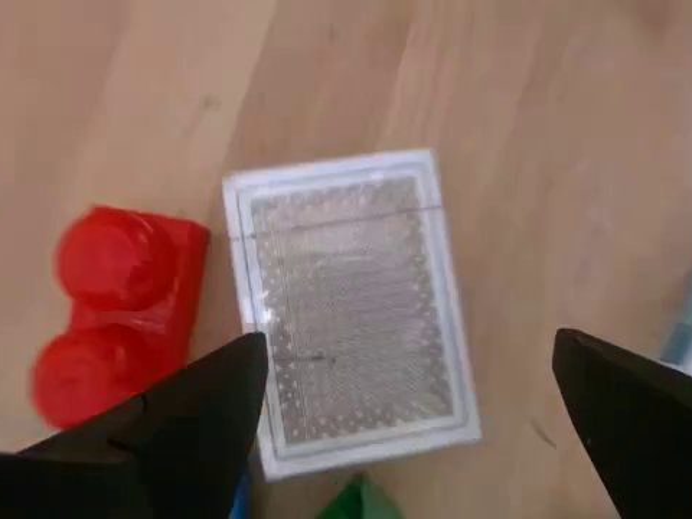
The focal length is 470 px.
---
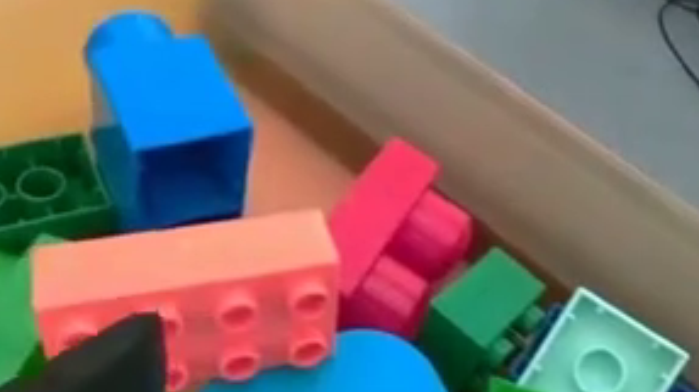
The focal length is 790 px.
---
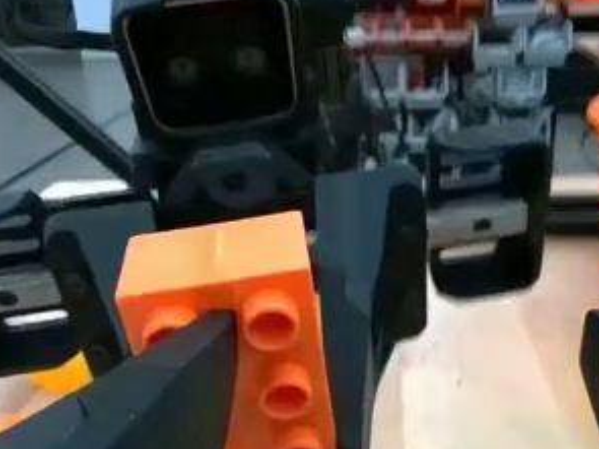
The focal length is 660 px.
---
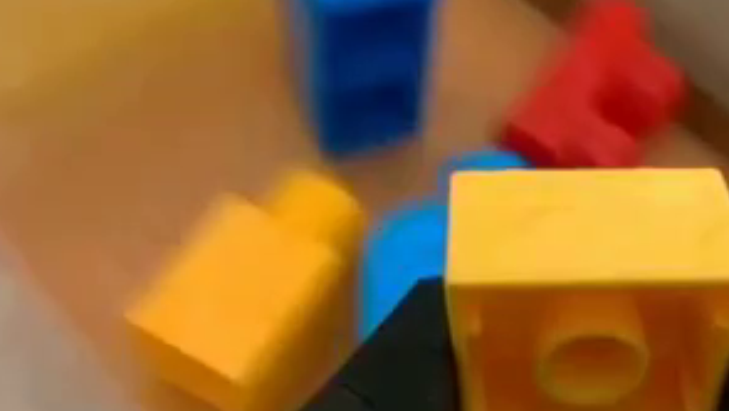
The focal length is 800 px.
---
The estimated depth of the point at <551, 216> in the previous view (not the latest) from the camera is 61.1 centimeters.
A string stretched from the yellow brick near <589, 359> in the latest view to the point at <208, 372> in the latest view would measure 11.3 centimeters.
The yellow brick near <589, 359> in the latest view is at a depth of 8.7 centimeters.
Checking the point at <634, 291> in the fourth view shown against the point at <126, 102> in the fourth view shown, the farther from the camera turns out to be the point at <126, 102> in the fourth view shown.
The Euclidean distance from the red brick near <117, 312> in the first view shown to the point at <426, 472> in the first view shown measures 9.6 centimeters.
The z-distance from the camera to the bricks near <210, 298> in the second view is 16.9 centimeters.
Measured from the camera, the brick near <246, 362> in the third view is 11.4 centimeters away.
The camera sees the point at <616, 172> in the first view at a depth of 15.5 centimeters.
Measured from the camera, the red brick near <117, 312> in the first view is 12.1 centimeters away.
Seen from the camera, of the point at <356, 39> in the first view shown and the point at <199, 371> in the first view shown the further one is the point at <356, 39> in the first view shown.
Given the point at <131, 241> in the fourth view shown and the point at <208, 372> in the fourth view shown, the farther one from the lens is the point at <131, 241> in the fourth view shown.
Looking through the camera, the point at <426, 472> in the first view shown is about 13.5 centimeters away.
